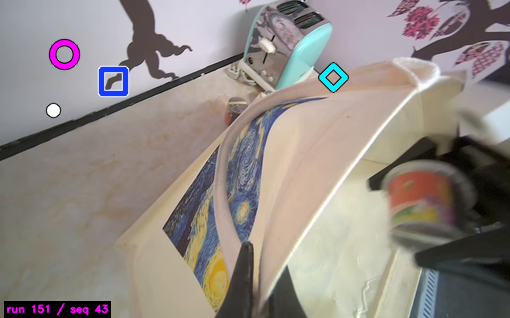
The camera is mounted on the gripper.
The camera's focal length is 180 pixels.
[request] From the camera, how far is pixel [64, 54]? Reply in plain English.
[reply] Around 31.7cm.
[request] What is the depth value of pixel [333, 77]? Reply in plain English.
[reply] Roughly 12.9cm.
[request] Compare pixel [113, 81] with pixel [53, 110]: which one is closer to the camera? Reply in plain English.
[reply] Pixel [53, 110].
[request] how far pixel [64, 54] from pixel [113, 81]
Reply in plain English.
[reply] Straight line: 9.2cm.
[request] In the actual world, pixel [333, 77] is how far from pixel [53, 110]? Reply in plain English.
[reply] About 51.4cm.
